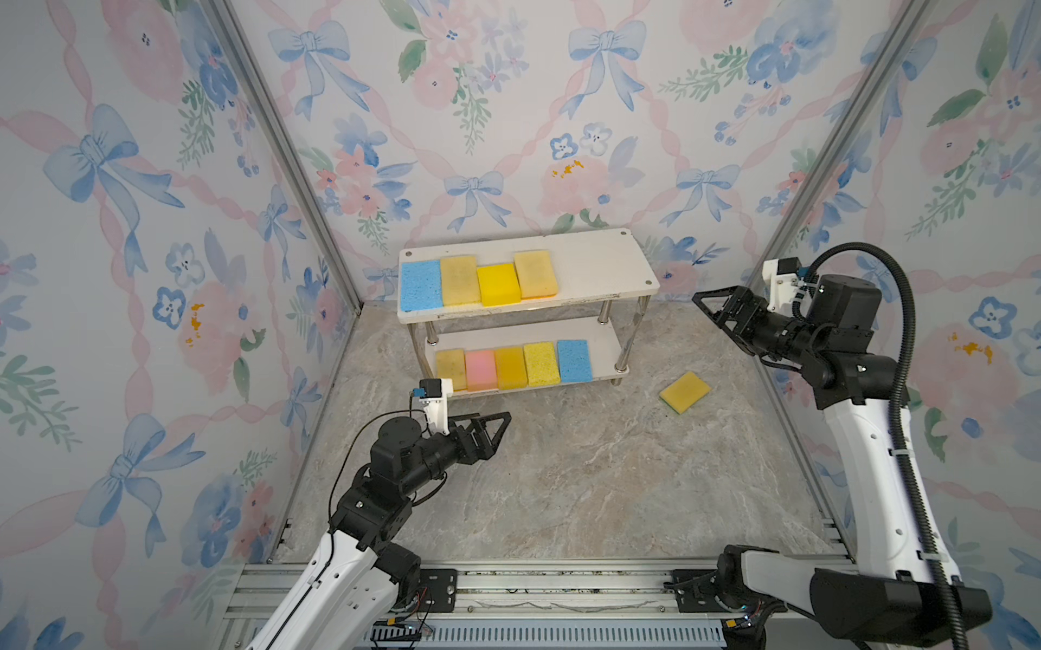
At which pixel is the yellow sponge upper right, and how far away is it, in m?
(536, 278), 0.769 m
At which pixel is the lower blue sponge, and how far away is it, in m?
(421, 281), 0.766 m
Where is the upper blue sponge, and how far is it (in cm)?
(573, 355), 101.5 cm
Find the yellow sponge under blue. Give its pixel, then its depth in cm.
(461, 273), 77.2 cm
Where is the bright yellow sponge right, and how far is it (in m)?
(499, 284), 0.748 m
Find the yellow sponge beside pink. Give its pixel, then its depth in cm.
(542, 369), 98.6 cm
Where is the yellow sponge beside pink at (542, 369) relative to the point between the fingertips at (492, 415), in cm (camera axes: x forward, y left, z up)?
26.5, -9.9, 6.8
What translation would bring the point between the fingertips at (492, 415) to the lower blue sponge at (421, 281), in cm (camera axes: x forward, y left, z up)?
4.4, 13.8, 24.7
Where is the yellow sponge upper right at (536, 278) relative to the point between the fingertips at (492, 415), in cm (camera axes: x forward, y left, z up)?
4.8, -7.9, 25.3
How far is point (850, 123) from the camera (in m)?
0.832
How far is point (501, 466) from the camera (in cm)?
91.5
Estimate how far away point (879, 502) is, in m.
0.408
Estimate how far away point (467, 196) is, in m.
1.004
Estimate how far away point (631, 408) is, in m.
1.013
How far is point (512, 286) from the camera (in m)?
0.747
